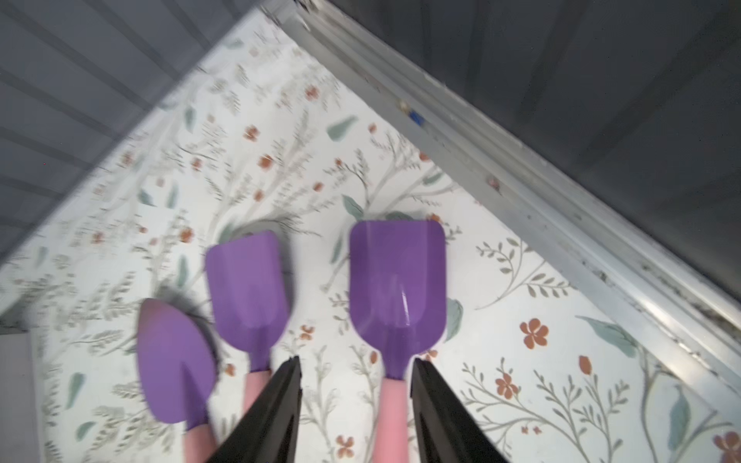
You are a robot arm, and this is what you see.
Operator: Relative to the gripper, how far over to the left or right is the pink handle at column 392, row 435? Report lengths in inches.
Robot: right by 0.8
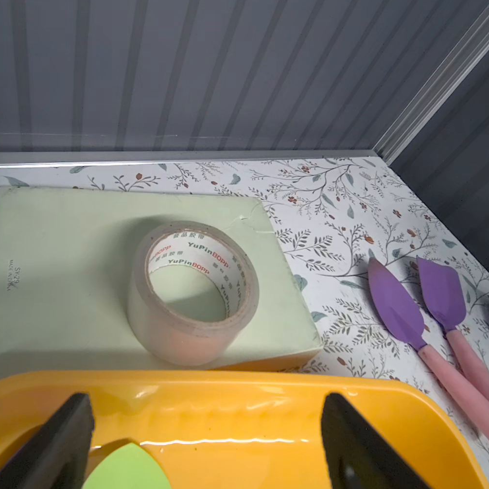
Operator: Relative to the gripper, how far over to the left or right is the tape roll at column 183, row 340? Report lengths in inches.
Robot: left by 0.5
